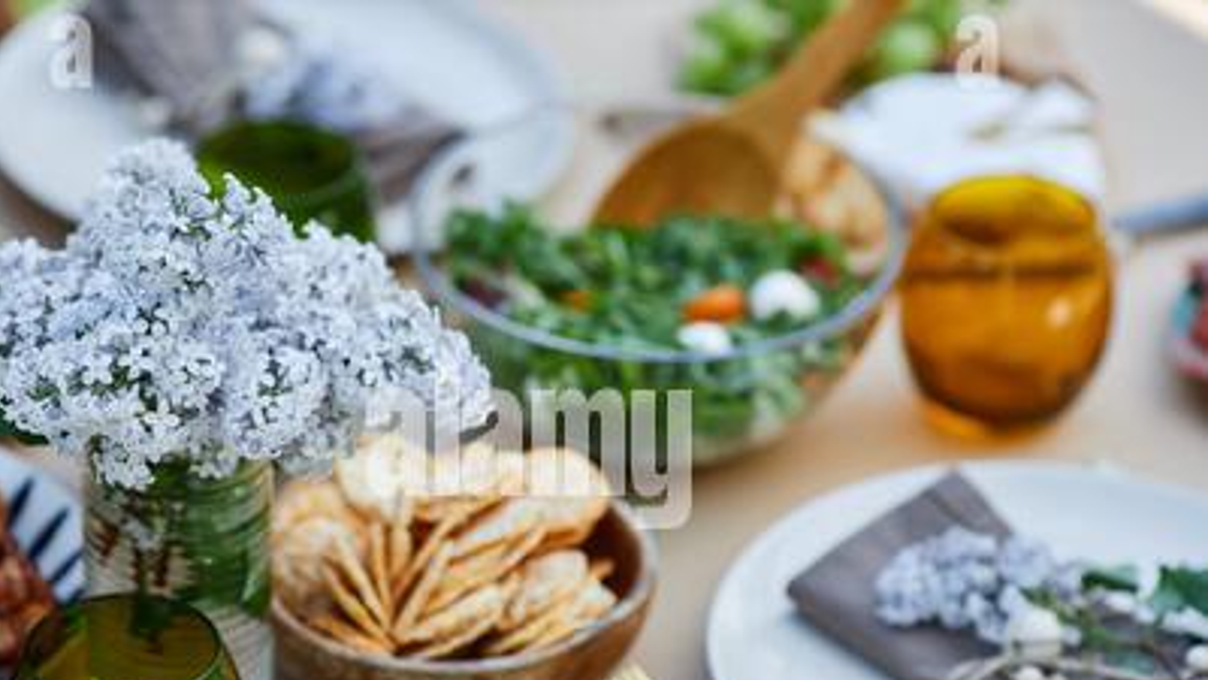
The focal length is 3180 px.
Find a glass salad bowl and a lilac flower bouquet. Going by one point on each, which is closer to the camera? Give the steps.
Glass salad bowl: pixel (656, 285), depth ≈ 147.2 cm
Lilac flower bouquet: pixel (194, 373), depth ≈ 108.6 cm
Compare the depths: 108.6 < 147.2
Answer: lilac flower bouquet
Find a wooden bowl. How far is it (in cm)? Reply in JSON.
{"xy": [478, 678], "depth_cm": 122.4}
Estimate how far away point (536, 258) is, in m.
1.475
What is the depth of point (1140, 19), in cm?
186.3
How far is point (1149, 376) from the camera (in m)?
1.523
